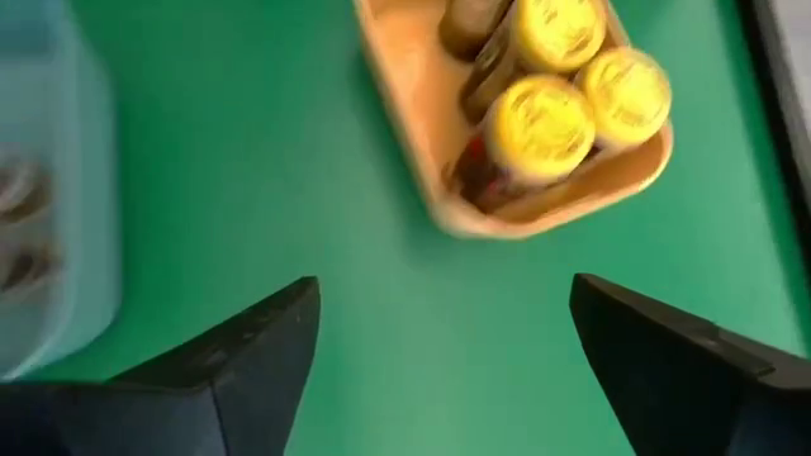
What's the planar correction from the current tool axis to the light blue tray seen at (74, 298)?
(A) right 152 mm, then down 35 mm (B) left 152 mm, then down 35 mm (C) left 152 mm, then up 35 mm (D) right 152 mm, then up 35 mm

(B)

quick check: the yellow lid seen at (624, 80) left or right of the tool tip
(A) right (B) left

(A)

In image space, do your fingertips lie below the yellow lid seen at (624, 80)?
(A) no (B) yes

(B)

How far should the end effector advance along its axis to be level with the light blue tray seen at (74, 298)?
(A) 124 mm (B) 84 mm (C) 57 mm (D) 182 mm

(C)

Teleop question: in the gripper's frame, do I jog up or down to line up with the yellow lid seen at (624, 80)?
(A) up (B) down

(A)

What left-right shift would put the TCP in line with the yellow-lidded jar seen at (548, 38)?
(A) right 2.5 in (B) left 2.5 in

(A)

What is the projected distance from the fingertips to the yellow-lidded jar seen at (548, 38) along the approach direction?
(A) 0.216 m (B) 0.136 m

(B)

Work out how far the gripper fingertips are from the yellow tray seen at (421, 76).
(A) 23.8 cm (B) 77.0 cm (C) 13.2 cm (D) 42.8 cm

(A)

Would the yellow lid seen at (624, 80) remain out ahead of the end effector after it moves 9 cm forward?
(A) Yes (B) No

(A)

